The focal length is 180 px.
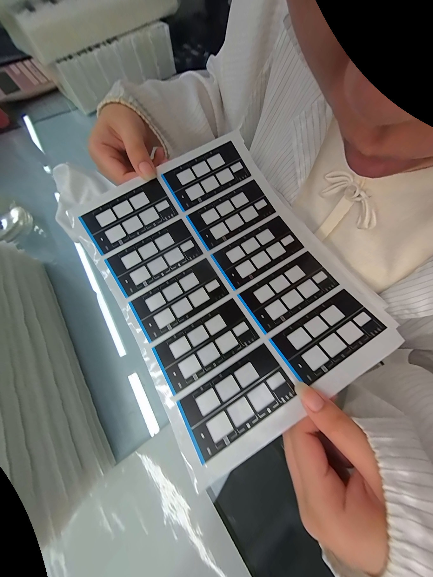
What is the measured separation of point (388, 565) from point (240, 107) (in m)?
0.411

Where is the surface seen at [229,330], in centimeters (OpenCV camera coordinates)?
(1.2, 4.0, 17.2)

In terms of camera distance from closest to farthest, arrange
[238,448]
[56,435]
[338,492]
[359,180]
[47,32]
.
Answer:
1. [338,492]
2. [238,448]
3. [56,435]
4. [359,180]
5. [47,32]

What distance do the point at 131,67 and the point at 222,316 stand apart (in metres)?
0.495

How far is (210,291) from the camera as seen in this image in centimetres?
18.5

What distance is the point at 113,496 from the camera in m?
0.174

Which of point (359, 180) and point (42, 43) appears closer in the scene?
point (359, 180)

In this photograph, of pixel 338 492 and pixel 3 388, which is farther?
pixel 3 388

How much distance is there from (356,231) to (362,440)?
0.634ft

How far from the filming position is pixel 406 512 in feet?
0.299

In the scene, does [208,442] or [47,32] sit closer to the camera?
[208,442]

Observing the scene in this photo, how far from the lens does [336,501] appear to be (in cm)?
10.4

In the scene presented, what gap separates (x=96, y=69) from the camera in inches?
12.46

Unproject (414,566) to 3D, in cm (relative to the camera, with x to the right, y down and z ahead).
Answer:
(9.1, 12.8, 8.4)

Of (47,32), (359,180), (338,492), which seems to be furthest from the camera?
(47,32)

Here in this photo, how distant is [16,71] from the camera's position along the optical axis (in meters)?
0.359

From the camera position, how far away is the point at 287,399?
14.4 centimetres

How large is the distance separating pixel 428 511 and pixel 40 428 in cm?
26.0

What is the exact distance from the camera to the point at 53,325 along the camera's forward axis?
210mm

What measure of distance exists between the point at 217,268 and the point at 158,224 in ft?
0.257

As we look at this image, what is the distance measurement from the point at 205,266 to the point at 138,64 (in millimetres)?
450

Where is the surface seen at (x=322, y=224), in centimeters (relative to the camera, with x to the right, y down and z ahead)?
(13.6, -8.3, 23.5)

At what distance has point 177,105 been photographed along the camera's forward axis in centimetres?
24.8
